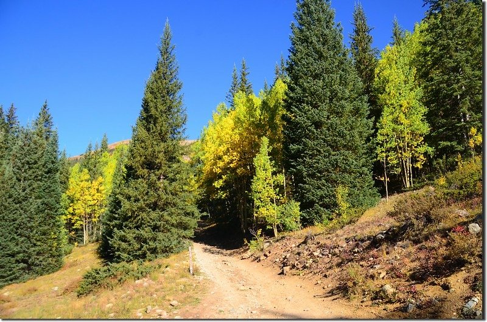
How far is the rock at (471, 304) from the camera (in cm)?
635.5
